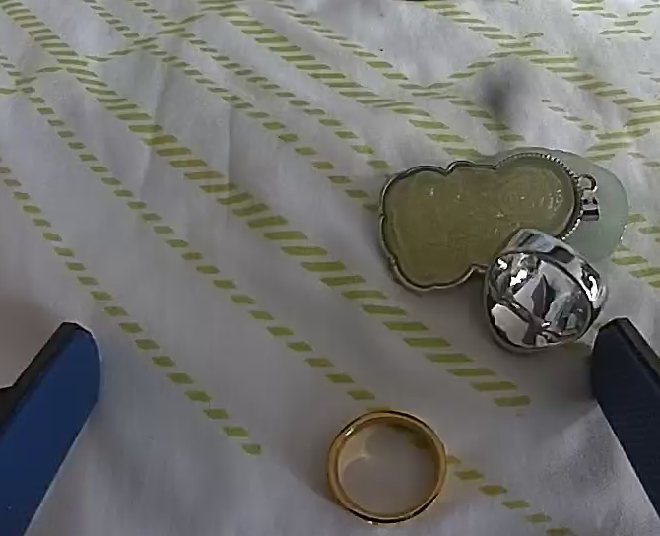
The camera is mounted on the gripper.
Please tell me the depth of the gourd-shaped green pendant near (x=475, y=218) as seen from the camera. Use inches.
Roughly 5.0 in from the viewpoint.

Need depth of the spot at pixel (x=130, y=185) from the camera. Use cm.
It's about 13.6 cm away.

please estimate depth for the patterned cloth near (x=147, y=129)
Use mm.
Close to 143 mm.

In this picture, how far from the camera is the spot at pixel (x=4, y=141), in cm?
It's 14.1 cm away.

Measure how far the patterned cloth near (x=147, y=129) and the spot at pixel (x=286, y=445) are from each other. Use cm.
It's about 8.3 cm.

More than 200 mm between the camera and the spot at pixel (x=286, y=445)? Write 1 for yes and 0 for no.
0

